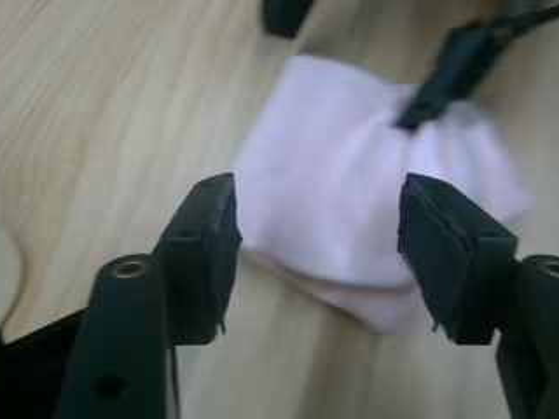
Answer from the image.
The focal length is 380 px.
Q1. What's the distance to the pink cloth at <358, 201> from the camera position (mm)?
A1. Depth: 118 millimetres.

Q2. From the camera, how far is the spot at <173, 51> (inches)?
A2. It's roughly 7.3 inches from the lens.

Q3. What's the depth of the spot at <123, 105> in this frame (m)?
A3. Roughly 0.174 metres from the viewpoint.

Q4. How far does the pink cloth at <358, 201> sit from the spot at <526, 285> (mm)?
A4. Estimated: 59 millimetres.

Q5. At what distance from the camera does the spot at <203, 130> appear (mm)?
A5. About 164 millimetres from the camera.

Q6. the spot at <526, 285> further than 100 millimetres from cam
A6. no

